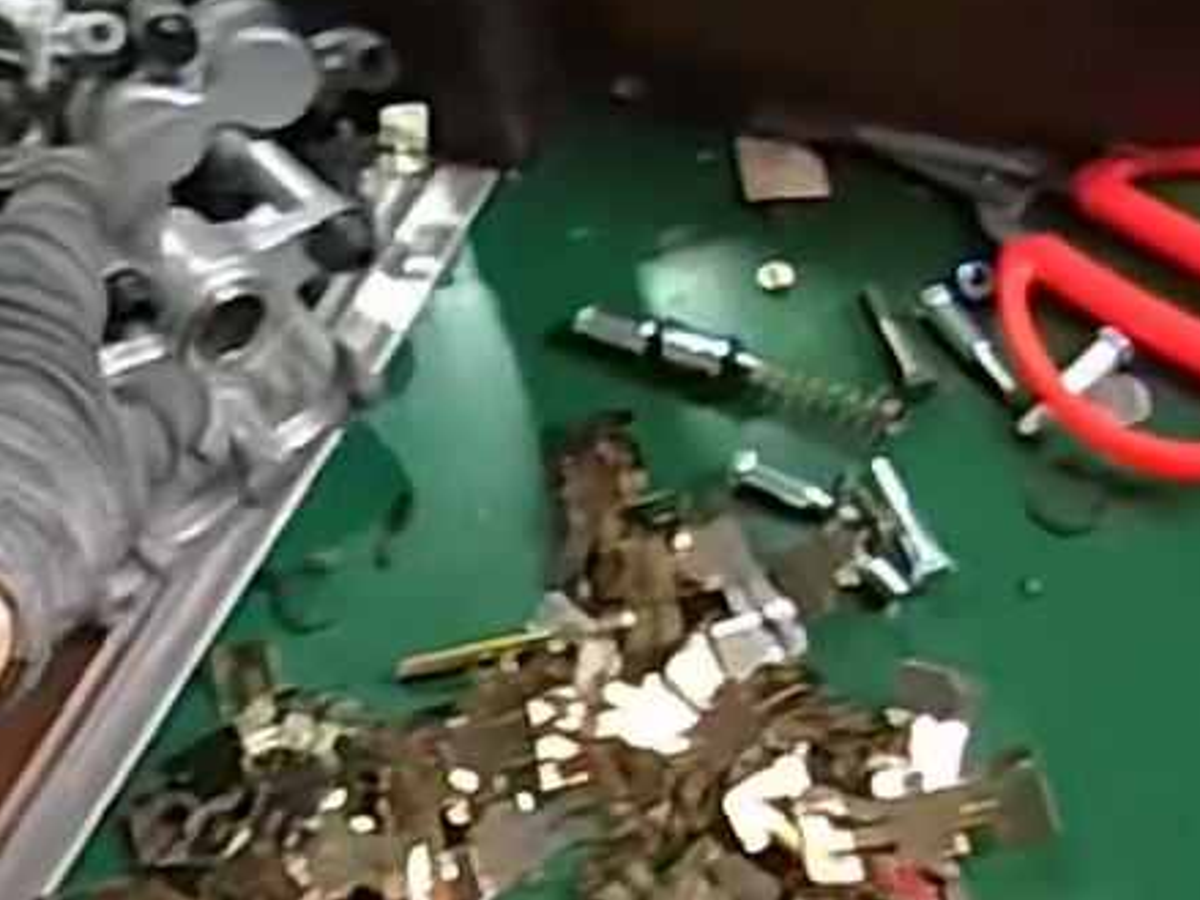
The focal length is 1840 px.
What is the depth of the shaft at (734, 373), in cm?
46.4
